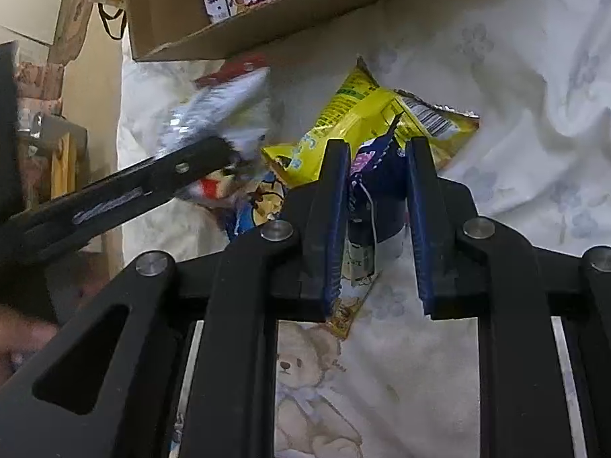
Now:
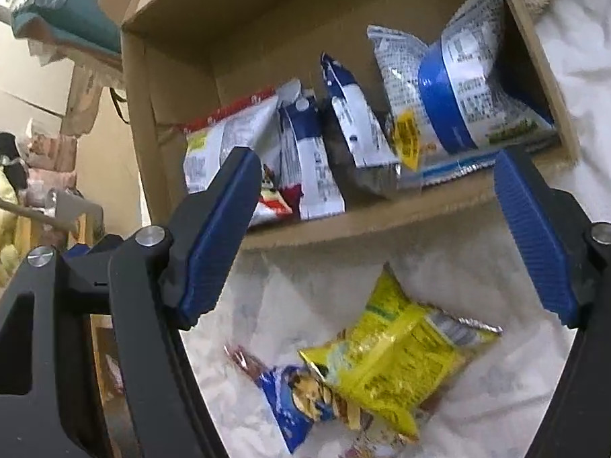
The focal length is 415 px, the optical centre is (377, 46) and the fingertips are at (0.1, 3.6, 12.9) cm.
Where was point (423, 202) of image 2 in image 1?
out of view
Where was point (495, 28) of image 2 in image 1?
out of view
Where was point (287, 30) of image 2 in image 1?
out of view
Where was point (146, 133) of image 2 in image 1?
out of view
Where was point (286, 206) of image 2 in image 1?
out of view
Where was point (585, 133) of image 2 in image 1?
out of view
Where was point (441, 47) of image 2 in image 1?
out of view
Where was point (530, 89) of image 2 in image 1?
out of view
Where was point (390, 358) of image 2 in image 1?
[358, 133]
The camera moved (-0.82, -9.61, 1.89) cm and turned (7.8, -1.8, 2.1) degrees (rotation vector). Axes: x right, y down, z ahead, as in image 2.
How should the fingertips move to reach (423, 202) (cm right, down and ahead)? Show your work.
In image 1: out of view, so can't triangulate
Depth ≈ 19.7 cm
Right of the camera ≈ 2.3 cm
Down from the camera ≈ 7.8 cm
Offset = (right, down, depth) - fingertips = (2.3, 7.8, 19.7) - (0.1, 3.6, 12.9) = (2.2, 4.2, 6.8) cm
Would closing now pinch that exact spot? no
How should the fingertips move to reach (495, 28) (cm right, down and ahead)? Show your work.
In image 1: out of view, so can't triangulate
Depth ≈ 22.4 cm
Right of the camera = (x - centre x) × depth / focal length = (495 - 377) × 22.4 / 415 = 6.4 cm
Down from the camera = (y - centre y) × depth / focal length = (28 - 46) × 22.4 / 415 = -1.0 cm
Offset = (right, down, depth) - fingertips = (6.4, -1.0, 22.4) - (0.1, 3.6, 12.9) = (6.3, -4.6, 9.5) cm
Would closing now pinch that exact spot? no
